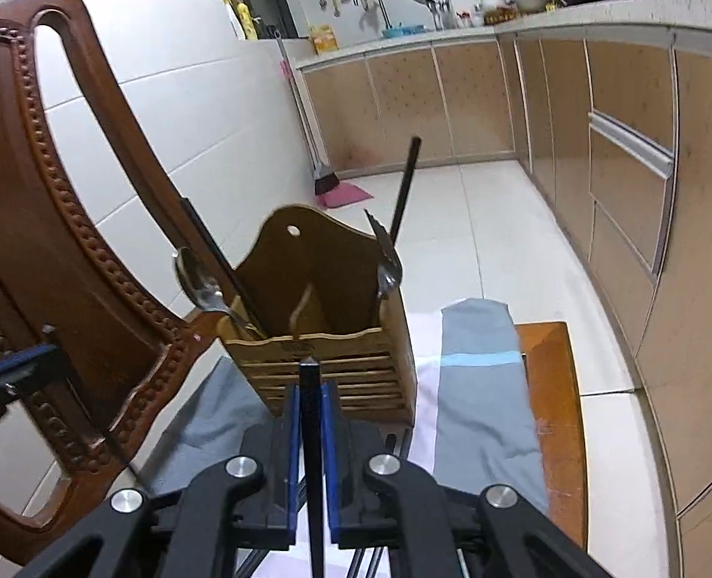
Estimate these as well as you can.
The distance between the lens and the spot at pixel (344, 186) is 208 cm.
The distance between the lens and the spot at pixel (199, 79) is 107 cm.
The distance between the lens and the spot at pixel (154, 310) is 35 cm.
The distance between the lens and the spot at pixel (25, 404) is 21 cm.
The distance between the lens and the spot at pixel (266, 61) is 154 cm.
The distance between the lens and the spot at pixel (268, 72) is 154 cm.
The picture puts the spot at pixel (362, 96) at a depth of 196 cm.
